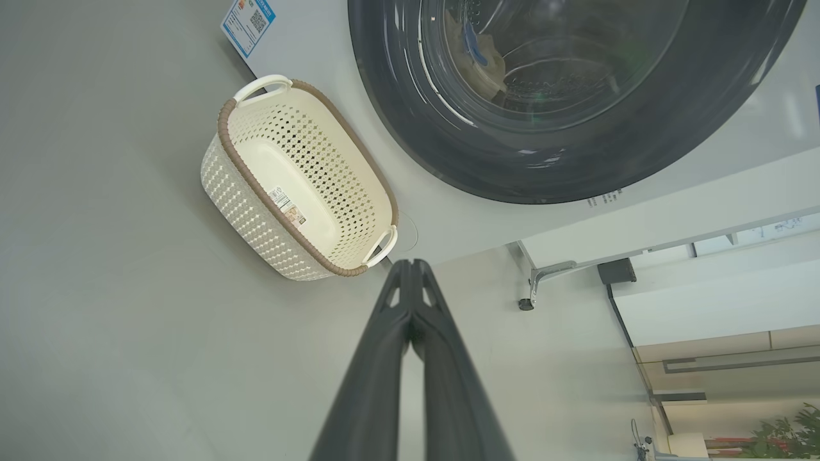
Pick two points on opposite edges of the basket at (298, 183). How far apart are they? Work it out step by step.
Real size ≈ 24.0 cm
Edge pixels: (237, 232), (357, 138)
Size in the image = √((357 - 237)² + (232 - 138)²) = 152 px
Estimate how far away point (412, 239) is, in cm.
61.0
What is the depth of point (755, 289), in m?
2.879
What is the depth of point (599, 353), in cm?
212.5
